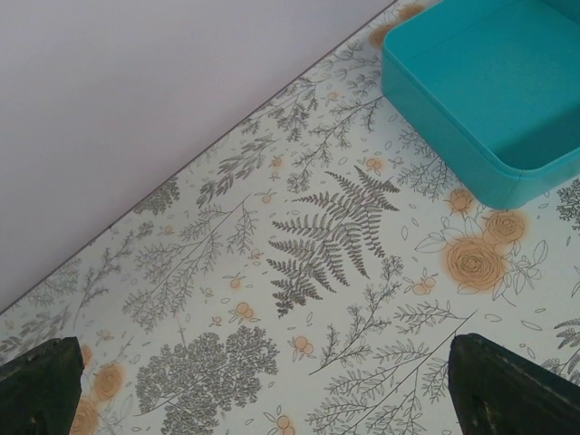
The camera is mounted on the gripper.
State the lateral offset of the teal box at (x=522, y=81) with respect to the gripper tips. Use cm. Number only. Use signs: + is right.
+24.3

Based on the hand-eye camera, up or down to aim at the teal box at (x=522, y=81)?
up

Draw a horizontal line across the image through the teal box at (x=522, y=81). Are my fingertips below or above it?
below

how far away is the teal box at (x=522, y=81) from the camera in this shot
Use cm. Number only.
36.2

